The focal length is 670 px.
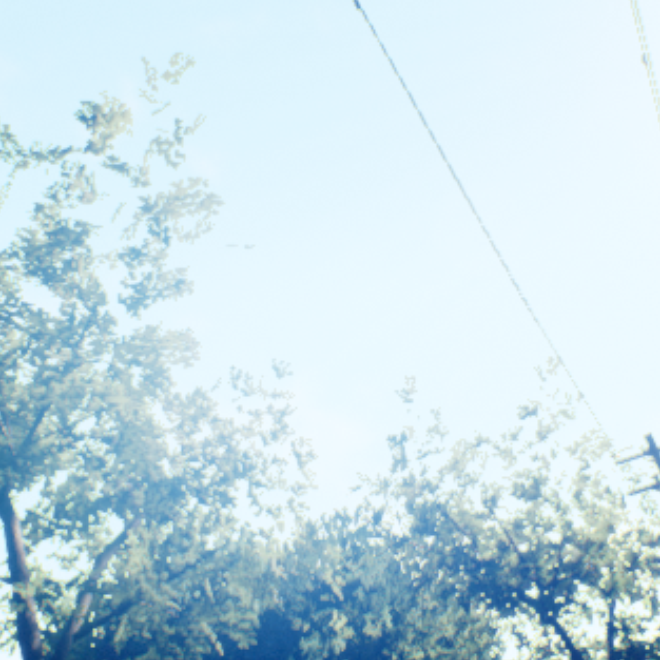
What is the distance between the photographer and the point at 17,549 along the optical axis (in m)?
18.0

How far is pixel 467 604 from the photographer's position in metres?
38.9

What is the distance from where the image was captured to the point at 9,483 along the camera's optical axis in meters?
17.4

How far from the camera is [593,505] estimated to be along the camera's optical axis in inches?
1389

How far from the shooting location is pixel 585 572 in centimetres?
4335

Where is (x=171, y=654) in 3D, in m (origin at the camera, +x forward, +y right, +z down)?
(18.28, -4.04, 8.48)

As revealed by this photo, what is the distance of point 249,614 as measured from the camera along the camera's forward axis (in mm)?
20604

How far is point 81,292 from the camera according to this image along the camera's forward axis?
58.0 ft

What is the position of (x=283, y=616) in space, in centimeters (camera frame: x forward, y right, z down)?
(6625, -414, 2748)

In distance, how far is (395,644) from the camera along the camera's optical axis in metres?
60.2

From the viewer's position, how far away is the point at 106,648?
206 ft

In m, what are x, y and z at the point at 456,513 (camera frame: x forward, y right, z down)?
(43.49, 8.31, 11.81)
